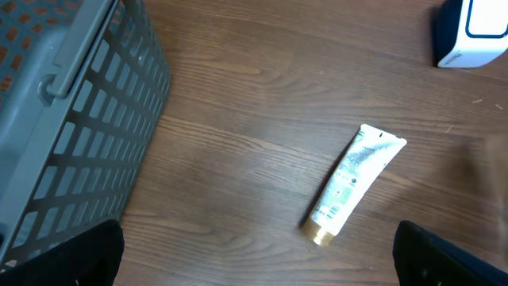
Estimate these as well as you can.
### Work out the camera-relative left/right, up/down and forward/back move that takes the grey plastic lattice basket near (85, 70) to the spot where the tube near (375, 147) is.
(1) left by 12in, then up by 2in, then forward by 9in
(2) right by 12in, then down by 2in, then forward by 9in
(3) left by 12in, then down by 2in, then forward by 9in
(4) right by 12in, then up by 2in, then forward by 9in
2

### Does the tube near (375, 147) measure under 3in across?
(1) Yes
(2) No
1

